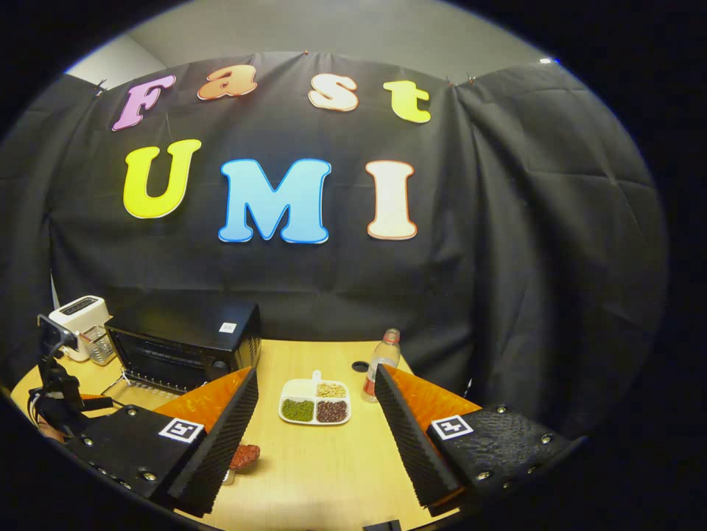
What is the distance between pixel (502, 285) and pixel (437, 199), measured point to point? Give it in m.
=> Looks like 0.383 meters.
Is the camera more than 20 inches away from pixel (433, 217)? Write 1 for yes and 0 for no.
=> 1
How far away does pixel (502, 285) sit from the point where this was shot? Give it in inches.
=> About 26.2 inches.
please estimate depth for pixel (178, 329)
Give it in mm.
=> 367 millimeters, roughly.
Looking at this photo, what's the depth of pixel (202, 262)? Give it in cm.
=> Maybe 60.1 centimeters.
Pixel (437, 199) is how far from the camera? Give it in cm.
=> Depth: 71.7 centimeters.
